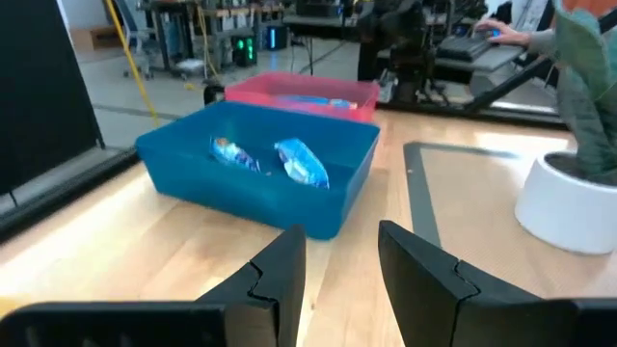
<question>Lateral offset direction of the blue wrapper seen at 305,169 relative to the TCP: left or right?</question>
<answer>Hmm, left.</answer>
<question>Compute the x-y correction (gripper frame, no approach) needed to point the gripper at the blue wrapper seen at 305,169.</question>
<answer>Shift 1.9 cm to the left and 7.1 cm down.</answer>
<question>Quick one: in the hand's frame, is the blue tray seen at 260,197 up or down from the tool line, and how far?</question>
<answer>The up/down move of the end effector in its own frame that lines it up with the blue tray seen at 260,197 is 6.8 cm down.</answer>
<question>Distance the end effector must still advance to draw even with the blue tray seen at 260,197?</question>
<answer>Looks like 18.5 cm.</answer>
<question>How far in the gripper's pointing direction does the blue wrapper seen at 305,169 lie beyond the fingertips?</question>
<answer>28.0 cm in the pointing direction.</answer>
